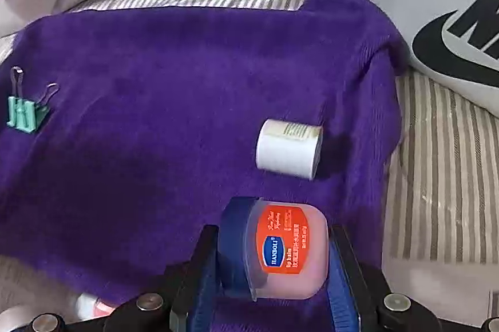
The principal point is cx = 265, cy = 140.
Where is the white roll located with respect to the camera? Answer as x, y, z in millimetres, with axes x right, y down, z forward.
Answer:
[8, 1, 186]
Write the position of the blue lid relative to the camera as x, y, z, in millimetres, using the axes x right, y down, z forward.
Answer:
[-11, 31, 105]
